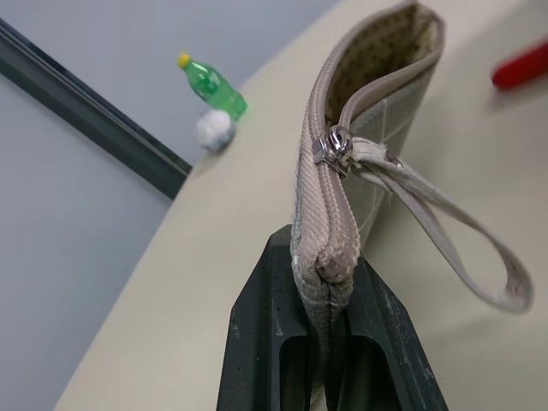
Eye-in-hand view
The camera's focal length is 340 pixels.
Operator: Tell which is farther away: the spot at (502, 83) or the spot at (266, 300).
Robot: The spot at (502, 83) is further.
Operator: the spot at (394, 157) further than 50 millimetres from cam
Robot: Yes
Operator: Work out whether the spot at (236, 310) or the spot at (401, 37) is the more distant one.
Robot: The spot at (401, 37) is deeper.
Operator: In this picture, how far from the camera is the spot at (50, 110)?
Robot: Roughly 760 millimetres from the viewpoint.
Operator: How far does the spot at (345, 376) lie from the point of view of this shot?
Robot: Somewhere near 64 millimetres.
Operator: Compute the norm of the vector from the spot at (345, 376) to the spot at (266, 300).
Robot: They're about 21 millimetres apart.
